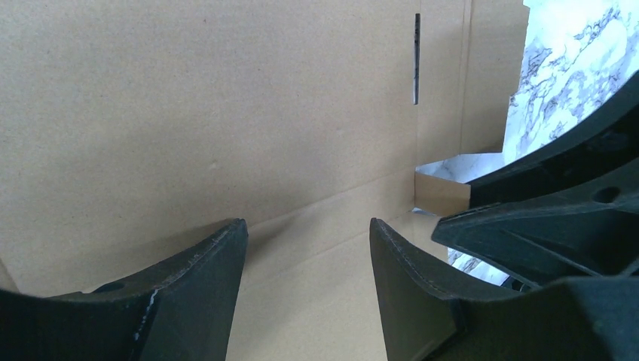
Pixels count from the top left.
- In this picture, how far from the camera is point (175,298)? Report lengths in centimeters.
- 7 cm
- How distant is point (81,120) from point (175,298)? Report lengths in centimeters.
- 8 cm
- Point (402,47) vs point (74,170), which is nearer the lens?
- Point (74,170)
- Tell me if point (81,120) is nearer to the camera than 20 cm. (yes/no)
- Yes
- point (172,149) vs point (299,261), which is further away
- Point (299,261)
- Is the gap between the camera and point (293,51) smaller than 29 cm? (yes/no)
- Yes
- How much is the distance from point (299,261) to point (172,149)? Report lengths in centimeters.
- 9 cm
